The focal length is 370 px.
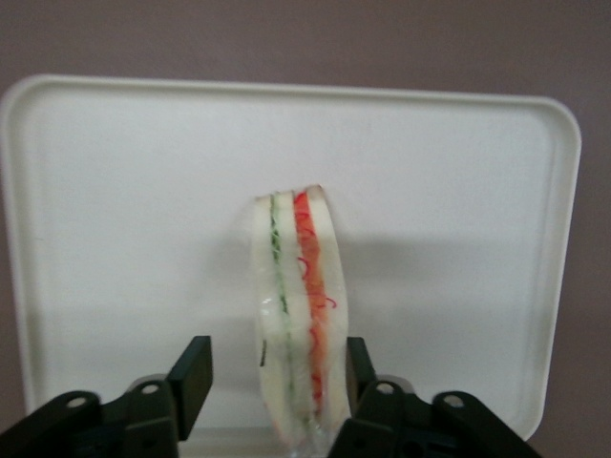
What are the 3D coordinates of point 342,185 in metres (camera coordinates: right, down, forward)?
(0.024, -0.033, 0.256)

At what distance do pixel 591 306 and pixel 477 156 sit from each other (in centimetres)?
15.1

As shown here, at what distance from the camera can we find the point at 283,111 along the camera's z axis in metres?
0.246

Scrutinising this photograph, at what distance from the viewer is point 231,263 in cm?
25.9

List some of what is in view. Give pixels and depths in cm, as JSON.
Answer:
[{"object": "sandwich", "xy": [294, 315], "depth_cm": 19.9}]

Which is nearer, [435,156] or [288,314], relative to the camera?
[288,314]

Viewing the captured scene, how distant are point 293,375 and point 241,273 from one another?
0.311 feet

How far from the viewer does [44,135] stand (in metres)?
0.237

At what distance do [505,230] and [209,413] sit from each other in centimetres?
25.8

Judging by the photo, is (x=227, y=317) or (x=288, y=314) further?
(x=227, y=317)

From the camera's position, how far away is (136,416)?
0.331ft

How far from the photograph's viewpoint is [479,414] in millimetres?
100

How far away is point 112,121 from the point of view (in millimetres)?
239

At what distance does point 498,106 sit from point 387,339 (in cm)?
18.4

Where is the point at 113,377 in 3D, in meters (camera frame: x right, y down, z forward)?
(-0.141, 0.104, 0.266)

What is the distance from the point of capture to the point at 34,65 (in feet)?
0.763

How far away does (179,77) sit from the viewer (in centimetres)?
23.9

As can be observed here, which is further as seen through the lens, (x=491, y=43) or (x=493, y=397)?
(x=493, y=397)
